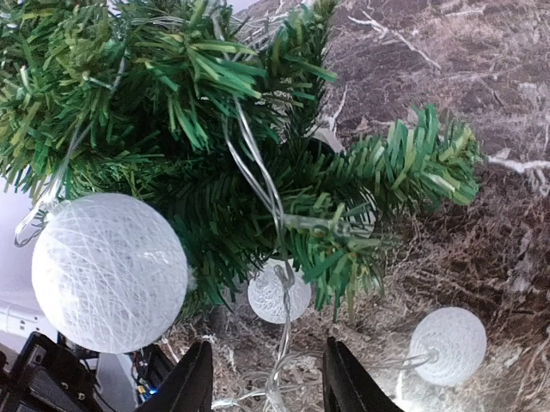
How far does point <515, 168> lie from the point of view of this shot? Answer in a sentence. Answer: The z-distance from the camera to point <515, 168> is 16.1 centimeters.
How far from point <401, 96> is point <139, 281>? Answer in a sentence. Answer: From point <139, 281> to point <401, 96> it is 26.9 centimeters.
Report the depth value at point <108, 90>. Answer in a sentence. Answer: The distance between the camera and point <108, 90> comes out to 6.8 centimeters.
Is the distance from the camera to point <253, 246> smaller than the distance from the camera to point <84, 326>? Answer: no
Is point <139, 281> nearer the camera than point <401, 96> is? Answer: yes
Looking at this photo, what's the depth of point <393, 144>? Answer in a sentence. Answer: Point <393, 144> appears at a camera distance of 11.5 centimeters.
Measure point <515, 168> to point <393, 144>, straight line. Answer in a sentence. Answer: From point <515, 168> to point <393, 144> it is 13.6 centimeters.
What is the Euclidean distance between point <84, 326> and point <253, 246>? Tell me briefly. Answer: Straight-line distance, point <84, 326> to point <253, 246>: 8.0 centimeters.
